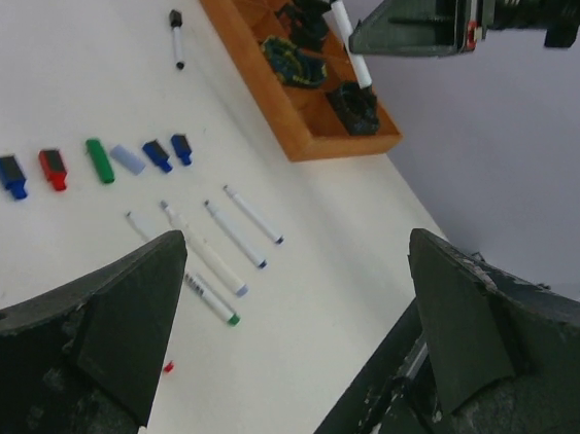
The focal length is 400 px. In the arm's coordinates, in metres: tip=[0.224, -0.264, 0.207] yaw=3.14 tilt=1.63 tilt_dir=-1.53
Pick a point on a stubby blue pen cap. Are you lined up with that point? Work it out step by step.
Stubby blue pen cap: pixel (8, 171)
Going straight down, the gripper lands at: (113, 383)
Error right in the image: about -0.118 m
Error up in the image: about 0.117 m
Image right, in the arm's axes = (cos(yaw), sin(yaw)) = (cos(3.14), sin(3.14)) = (-1.000, 0.002)
Image up, in the arm's axes = (-sin(yaw), cos(yaw)) = (-0.002, -1.000)
Move = error right * image right + error up * image up = -0.118 * (-1.000, 0.002) + 0.117 * (-0.002, -1.000) = (0.118, -0.117) m
Target = tip + move = (0.224, -0.264) + (0.118, -0.117) = (0.342, -0.381) m
Distance to move = sqrt(0.118^2 + (-0.117)^2) = 0.166 m
Lined up (within 0.02 m)? 0.166 >= 0.02, so no
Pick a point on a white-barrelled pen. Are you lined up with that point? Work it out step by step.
White-barrelled pen: pixel (235, 196)
Going straight down, the gripper lands at: (113, 383)
Error right in the image: about 0.065 m
Error up in the image: about 0.200 m
Image right, in the arm's axes = (cos(yaw), sin(yaw)) = (cos(3.14), sin(3.14)) = (-1.000, 0.002)
Image up, in the arm's axes = (-sin(yaw), cos(yaw)) = (-0.002, -1.000)
Move = error right * image right + error up * image up = 0.065 * (-1.000, 0.002) + 0.200 * (-0.002, -1.000) = (-0.065, -0.200) m
Target = tip + move = (0.224, -0.264) + (-0.065, -0.200) = (0.159, -0.464) m
Distance to move = sqrt((-0.065)^2 + (-0.200)^2) = 0.210 m
Lined up (within 0.02 m)? 0.210 >= 0.02, so no
